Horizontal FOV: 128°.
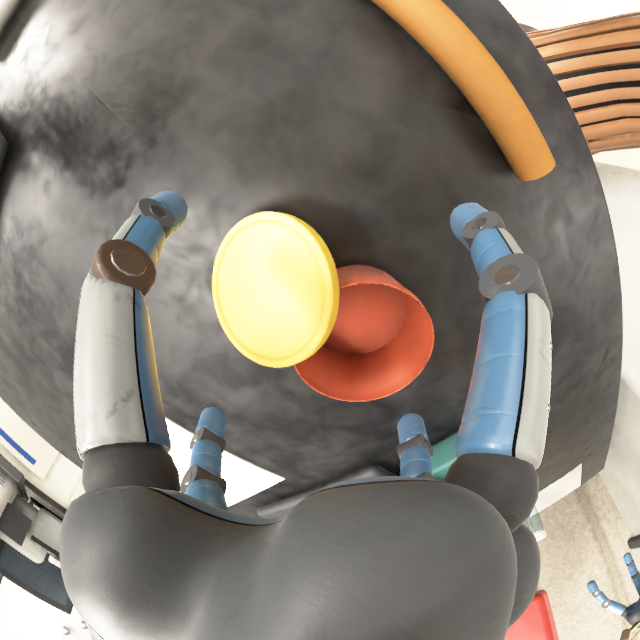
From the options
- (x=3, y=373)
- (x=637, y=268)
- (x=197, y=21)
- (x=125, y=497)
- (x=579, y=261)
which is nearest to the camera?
(x=125, y=497)

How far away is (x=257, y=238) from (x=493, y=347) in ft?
0.513

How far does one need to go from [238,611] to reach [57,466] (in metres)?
2.087

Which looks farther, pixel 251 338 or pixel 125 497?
pixel 251 338

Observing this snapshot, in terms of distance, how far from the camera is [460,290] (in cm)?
22.2

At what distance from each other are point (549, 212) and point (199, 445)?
1.090 ft

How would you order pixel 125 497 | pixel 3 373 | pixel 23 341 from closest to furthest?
1. pixel 125 497
2. pixel 23 341
3. pixel 3 373

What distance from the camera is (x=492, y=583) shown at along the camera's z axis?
0.061 ft

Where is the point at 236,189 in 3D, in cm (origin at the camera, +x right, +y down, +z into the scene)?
(-5.9, -9.3, 18.3)

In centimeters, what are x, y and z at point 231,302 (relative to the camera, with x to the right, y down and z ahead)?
(-6.5, -1.3, 20.3)

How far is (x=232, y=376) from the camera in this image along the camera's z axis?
0.884 feet

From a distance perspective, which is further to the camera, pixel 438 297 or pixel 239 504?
pixel 239 504

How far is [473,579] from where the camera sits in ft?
0.062

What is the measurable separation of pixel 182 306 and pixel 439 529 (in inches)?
9.78

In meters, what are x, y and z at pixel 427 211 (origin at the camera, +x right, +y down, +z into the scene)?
(0.079, -0.080, 0.190)

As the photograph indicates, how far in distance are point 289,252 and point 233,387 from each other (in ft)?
0.553

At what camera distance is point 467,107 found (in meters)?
0.148

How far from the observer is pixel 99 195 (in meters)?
0.176

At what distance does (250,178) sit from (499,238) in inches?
6.37

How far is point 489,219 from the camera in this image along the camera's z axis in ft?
0.331

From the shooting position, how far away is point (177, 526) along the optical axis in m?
0.035

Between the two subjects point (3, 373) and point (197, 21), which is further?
point (3, 373)

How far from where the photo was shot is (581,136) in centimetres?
14.1
